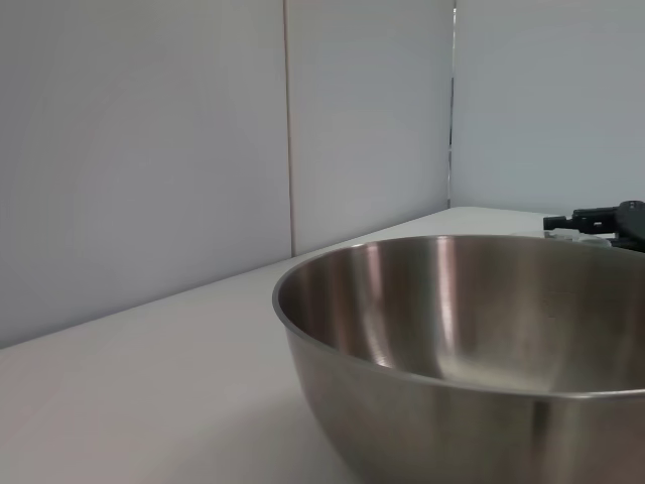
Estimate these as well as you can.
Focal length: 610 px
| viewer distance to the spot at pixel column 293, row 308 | 0.317 metres |
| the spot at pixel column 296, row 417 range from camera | 0.363 metres |
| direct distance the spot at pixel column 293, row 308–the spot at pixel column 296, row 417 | 0.083 metres |
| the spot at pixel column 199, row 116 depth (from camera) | 0.587 metres |
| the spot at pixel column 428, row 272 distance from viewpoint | 0.401 metres |
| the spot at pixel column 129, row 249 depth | 0.552 metres |
